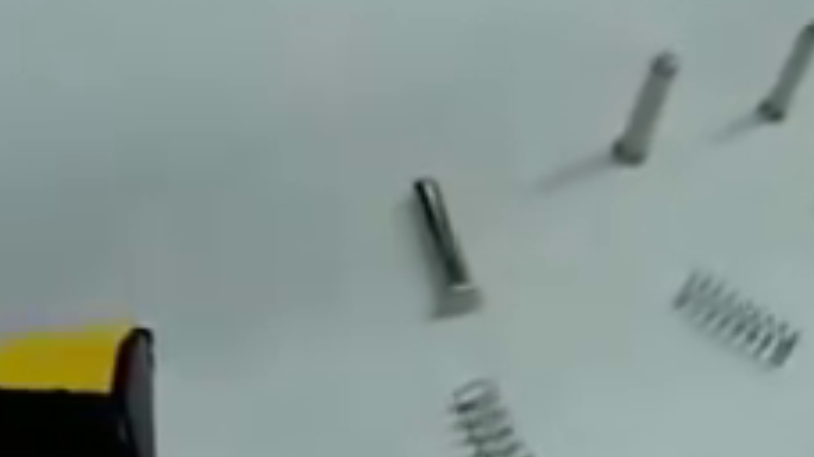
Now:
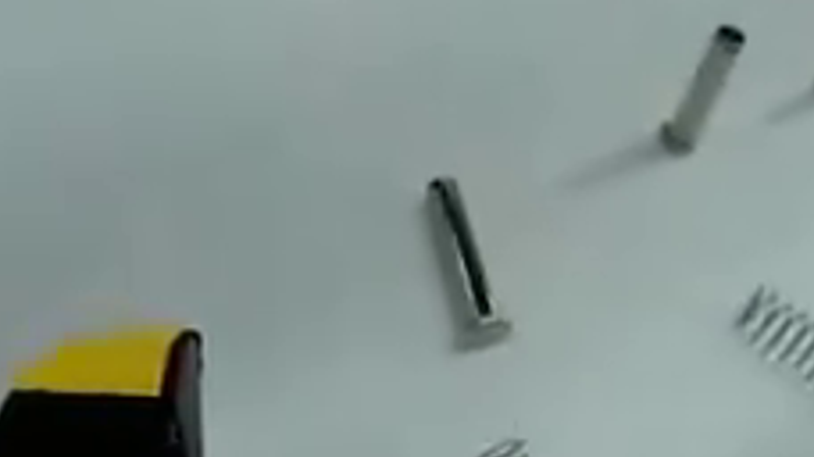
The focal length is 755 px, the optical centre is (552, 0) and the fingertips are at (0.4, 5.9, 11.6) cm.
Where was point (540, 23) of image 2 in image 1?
[511, 57]
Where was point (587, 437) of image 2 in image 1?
[553, 390]
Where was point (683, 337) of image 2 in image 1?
[631, 313]
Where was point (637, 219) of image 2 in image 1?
[593, 219]
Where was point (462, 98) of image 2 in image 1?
[440, 118]
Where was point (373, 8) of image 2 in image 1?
[363, 44]
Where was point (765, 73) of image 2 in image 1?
[712, 99]
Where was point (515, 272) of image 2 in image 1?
[488, 256]
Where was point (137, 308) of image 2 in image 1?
[126, 304]
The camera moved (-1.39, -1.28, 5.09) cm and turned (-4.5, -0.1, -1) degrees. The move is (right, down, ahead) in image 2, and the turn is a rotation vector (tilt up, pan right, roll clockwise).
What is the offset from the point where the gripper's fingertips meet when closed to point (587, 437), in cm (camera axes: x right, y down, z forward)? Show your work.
In image 1: (553, 390)
Lens distortion: too large to triangulate
Estimated depth ~ 19.7 cm
Right of the camera ~ 1.0 cm
Down from the camera ~ 12.9 cm
From the fingertips = (right, down, depth) - fingertips = (1.0, 12.9, 19.7) - (0.4, 5.9, 11.6) = (0.6, 7.0, 8.1) cm
Between the fingers? no
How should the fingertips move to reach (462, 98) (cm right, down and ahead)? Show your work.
In image 1: (440, 118)
Lens distortion: small
Without the rotation = (440, 118) rotated by (4.5, 0.1, 1) degrees = (441, 56)
Parallax in y = 56 - 98 = -42 px
Pixels from centre = 56 - 0 = 56 px
Depth = (focal length * move down - pixels from centre * move ahead) / parallax = (755 * (-1.28) - 56 * 5.09) / (-42) = (-966.4 - 285.04) / (-42) = -1251.44 / (-42) = 29.8 cm
Right of the camera = (x - centre x) * depth / focal length = (462 - 552) * 29.8 / 755 = -3.6 cm
Down from the camera = (y - centre y) * depth / focal length = (98 - 0) * 29.8 / 755 = 3.9 cm
From the fingertips = (right, down, depth) - fingertips = (-3.6, 3.9, 29.8) - (0.4, 5.9, 11.6) = (-4.0, -2.0, 18.2) cm
Between the fingers? no
